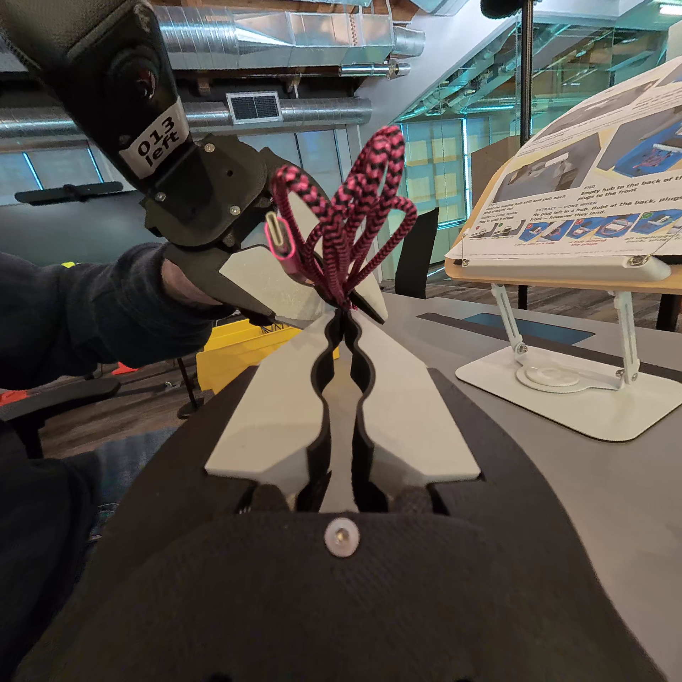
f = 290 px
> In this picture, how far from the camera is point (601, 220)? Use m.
0.305
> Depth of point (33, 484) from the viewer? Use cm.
26.7
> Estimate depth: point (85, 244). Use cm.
304.9
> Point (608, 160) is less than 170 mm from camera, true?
No.
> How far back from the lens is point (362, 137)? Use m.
4.902
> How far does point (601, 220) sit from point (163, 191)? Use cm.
40.6
